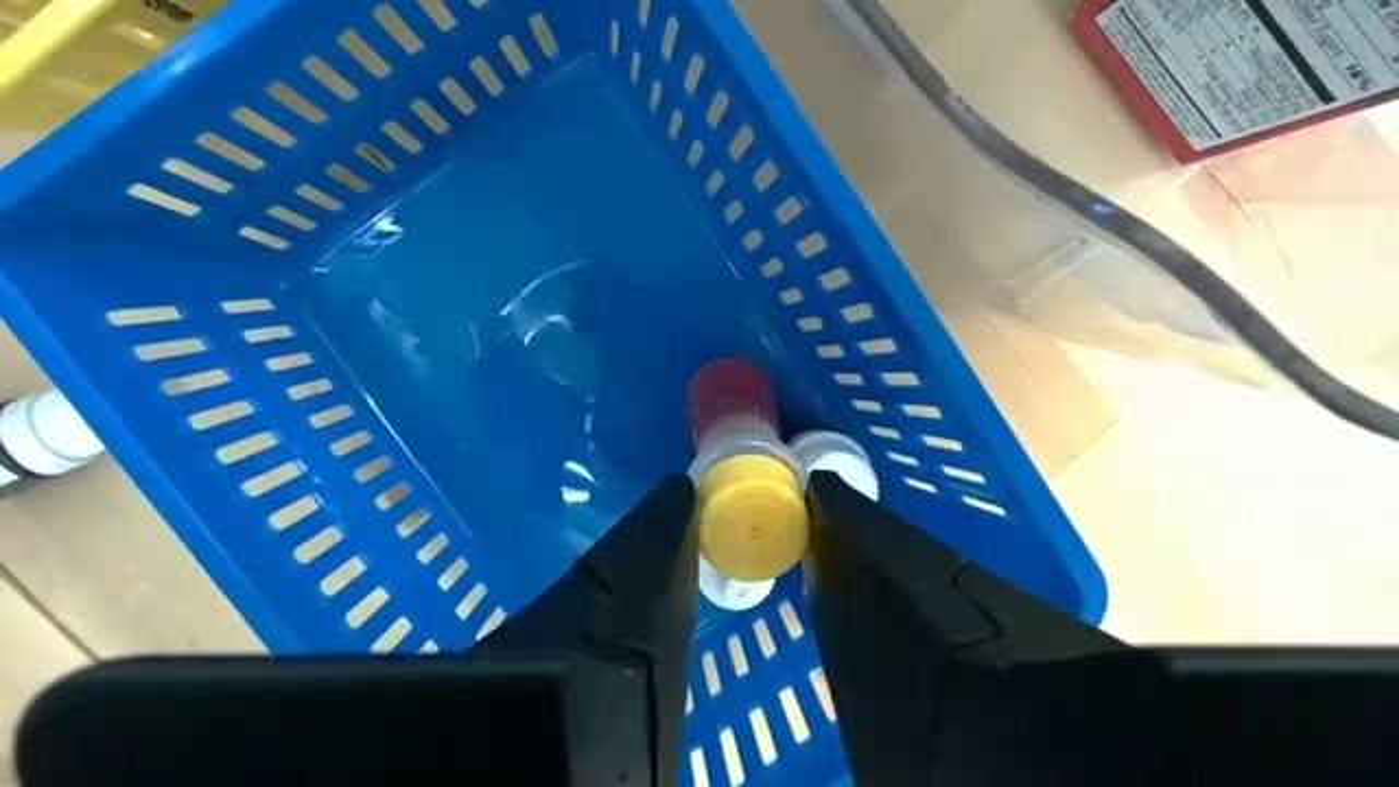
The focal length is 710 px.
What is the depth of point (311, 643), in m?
0.113
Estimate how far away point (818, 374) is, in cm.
16.0
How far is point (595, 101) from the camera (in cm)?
15.3
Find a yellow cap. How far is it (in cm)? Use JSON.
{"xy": [750, 514], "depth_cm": 9.9}
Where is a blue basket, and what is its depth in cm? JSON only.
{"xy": [396, 241], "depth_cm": 15.7}
